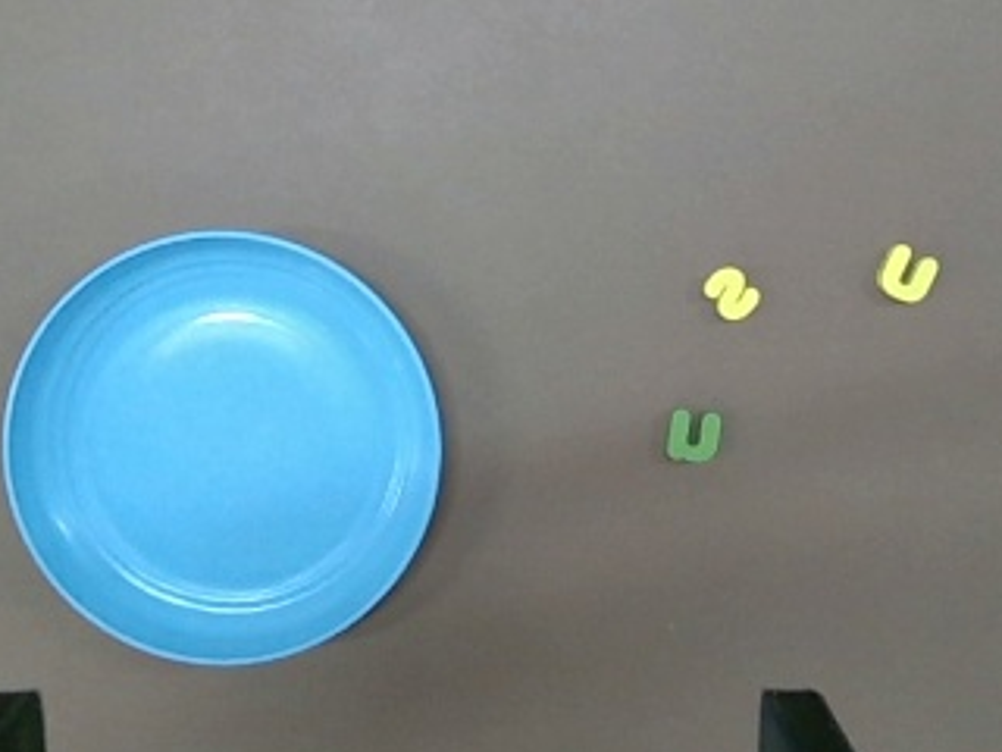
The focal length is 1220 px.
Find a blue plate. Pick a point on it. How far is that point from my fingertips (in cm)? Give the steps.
Where the fingertips would meet: at (406, 717), depth ≈ 16.4 cm
Blue plate: at (227, 446), depth ≈ 56.7 cm
Ahead = object depth − fingertip depth = 56.7 − 16.4 = 40.3 cm
Right of the fingertips ≈ -10.9 cm
Down from the fingertips ≈ 2.6 cm
Straight-line distance = √(ahead² + right² + down²) = √(40.3² + (-10.9)² + 2.6²) = 41.8 cm
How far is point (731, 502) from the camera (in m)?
0.58
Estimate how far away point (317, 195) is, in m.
0.57
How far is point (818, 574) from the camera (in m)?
0.58
